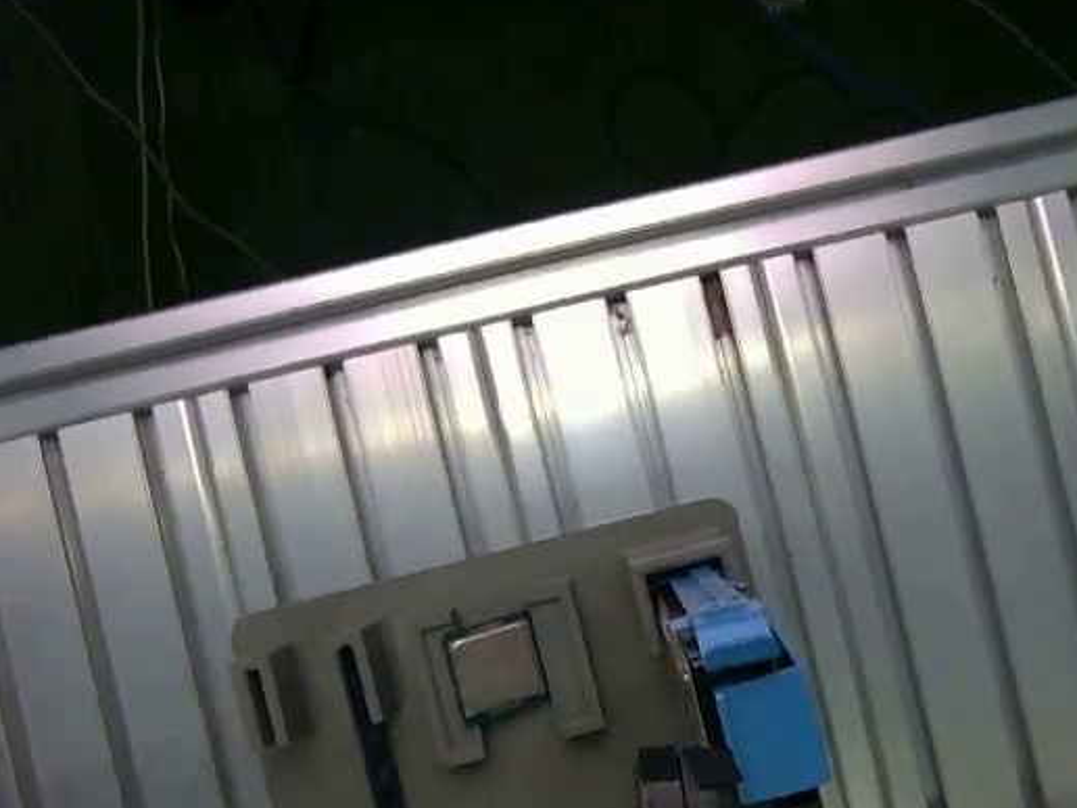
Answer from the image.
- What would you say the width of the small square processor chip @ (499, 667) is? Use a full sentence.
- The physical width of the small square processor chip @ (499, 667) comes out to 1.3 inches.
